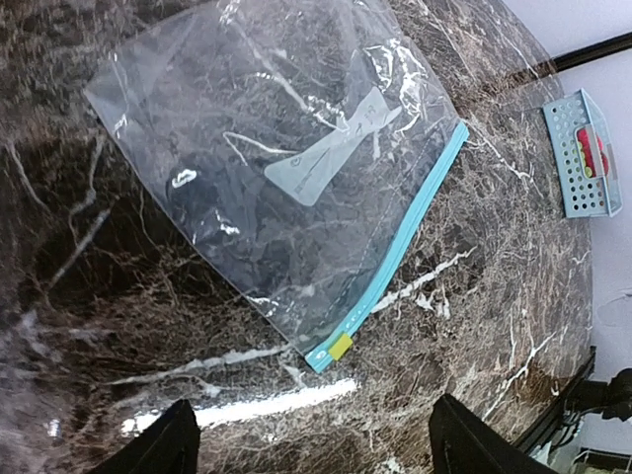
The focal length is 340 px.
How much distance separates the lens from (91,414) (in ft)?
0.374

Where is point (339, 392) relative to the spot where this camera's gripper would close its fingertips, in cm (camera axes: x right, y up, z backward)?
(1.6, -3.5, -9.0)

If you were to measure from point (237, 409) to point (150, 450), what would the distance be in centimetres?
9.6

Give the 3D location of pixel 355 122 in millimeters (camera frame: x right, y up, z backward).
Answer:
(30, 73, -206)

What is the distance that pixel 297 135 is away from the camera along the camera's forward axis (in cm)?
18.3

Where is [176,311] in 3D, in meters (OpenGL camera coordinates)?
(-0.058, -0.032, -0.141)

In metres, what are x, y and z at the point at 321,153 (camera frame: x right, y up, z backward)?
(0.008, 0.049, -0.190)

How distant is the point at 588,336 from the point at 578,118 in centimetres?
45.2

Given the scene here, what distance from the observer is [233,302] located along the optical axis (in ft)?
0.511

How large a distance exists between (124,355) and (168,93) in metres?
0.124

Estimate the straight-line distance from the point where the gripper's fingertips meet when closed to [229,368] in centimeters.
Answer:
7.1

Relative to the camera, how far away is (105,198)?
0.128 metres

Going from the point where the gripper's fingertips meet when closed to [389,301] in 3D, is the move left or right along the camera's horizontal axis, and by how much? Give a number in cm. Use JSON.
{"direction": "right", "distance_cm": 4.9}

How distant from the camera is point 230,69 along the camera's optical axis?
0.164 metres

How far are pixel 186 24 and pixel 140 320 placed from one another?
154 millimetres

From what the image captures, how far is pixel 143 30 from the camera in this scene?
139 mm

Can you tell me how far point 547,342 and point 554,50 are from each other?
2.379ft

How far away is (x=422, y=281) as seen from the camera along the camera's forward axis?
0.227 metres

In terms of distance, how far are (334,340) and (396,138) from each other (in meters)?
0.143

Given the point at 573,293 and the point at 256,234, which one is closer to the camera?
the point at 256,234

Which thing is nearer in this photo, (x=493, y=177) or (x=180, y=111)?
(x=180, y=111)

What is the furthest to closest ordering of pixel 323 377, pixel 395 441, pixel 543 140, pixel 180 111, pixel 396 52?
pixel 543 140, pixel 396 52, pixel 395 441, pixel 323 377, pixel 180 111

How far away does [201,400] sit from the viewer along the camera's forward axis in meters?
0.142

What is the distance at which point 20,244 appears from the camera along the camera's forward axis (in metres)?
0.106

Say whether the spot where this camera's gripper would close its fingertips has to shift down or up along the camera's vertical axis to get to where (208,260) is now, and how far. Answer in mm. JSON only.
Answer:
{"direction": "up", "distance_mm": 44}

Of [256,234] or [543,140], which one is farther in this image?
[543,140]

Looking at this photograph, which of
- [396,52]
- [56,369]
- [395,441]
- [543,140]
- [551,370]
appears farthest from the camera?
[543,140]
